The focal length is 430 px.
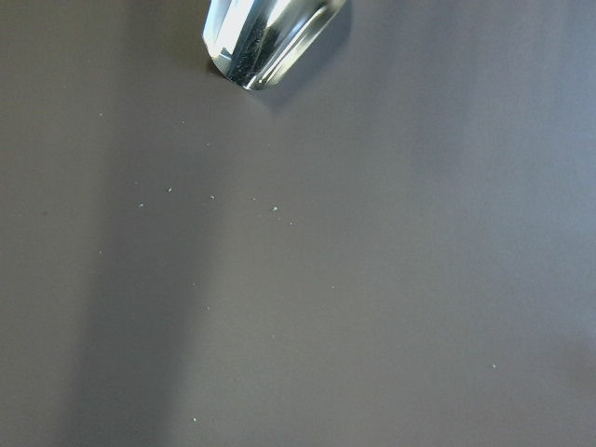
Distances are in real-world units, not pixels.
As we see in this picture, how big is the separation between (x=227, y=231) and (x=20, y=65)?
0.701 ft

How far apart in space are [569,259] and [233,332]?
28.7 cm

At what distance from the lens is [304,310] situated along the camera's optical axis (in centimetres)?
35.7

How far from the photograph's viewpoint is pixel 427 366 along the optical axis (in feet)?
1.184

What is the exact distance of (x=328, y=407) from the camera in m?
0.361

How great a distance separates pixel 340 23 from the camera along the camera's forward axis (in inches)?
13.74

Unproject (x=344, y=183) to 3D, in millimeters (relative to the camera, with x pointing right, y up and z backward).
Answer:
(37, 31, -354)

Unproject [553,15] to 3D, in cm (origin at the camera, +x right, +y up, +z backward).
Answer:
(20.9, 17.0, -35.2)

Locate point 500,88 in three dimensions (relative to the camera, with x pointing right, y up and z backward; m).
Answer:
(0.165, 0.110, -0.353)

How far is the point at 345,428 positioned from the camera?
362 millimetres

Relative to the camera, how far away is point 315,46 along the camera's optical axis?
1.147 feet

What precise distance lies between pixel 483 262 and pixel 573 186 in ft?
0.319

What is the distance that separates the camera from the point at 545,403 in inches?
14.32

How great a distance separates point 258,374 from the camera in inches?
14.13

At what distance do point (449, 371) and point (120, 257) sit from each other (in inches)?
11.38

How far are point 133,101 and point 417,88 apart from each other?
0.759 feet

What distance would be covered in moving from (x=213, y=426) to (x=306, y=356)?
98 mm

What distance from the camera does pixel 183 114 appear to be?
35.0cm
